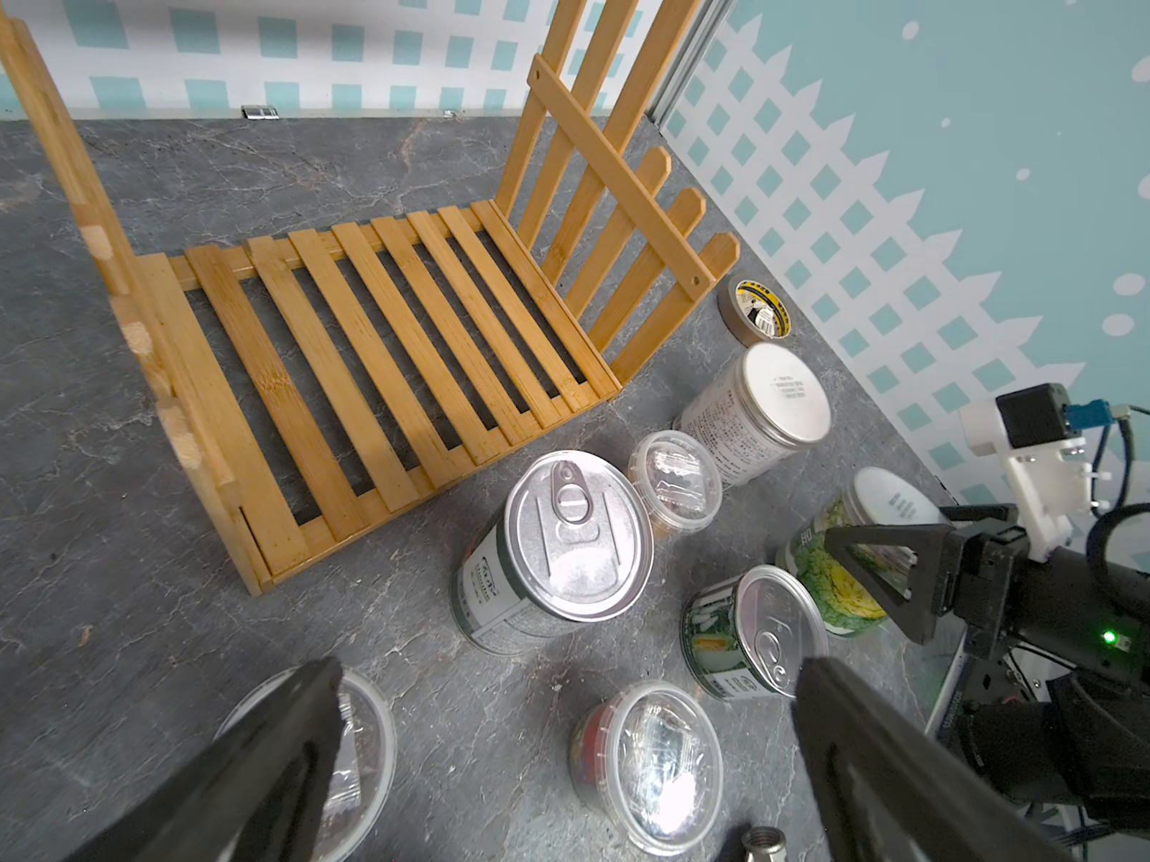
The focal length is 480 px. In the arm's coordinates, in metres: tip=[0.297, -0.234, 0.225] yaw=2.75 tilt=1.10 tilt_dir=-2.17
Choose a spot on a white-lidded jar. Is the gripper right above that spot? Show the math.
White-lidded jar: at (760, 414)
Where the gripper would land: (414, 734)
Gap right in the image ≈ 0.202 m
Gap up in the image ≈ 0.184 m
Image right, in the arm's axes = (cos(yaw), sin(yaw)) = (cos(2.75), sin(2.75)) = (-0.924, 0.382)
Image up, in the arm's axes = (-sin(yaw), cos(yaw)) = (-0.382, -0.924)
Move = gap right * image right + gap up * image up = 0.202 * (-0.924, 0.382) + 0.184 * (-0.382, -0.924) = (-0.257, -0.093) m
Target = tip + move = (0.297, -0.234) + (-0.257, -0.093) = (0.040, -0.327) m
Distance to move = sqrt((-0.257)^2 + (-0.093)^2) = 0.273 m
Lined up (within 0.02 m)? 0.273 >= 0.02, so no
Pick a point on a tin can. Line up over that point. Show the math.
Tin can: at (750, 623)
Where the gripper would land: (414, 734)
Gap right in the image ≈ 0.197 m
Gap up in the image ≈ 0.058 m
Image right, in the arm's axes = (cos(yaw), sin(yaw)) = (cos(2.75), sin(2.75)) = (-0.924, 0.382)
Image up, in the arm's axes = (-sin(yaw), cos(yaw)) = (-0.382, -0.924)
Move = gap right * image right + gap up * image up = 0.197 * (-0.924, 0.382) + 0.058 * (-0.382, -0.924) = (-0.204, 0.022) m
Target = tip + move = (0.297, -0.234) + (-0.204, 0.022) = (0.093, -0.212) m
Distance to move = sqrt((-0.204)^2 + 0.022^2) = 0.205 m
Already lined up (within 0.02 m)? 0.205 >= 0.02, so no
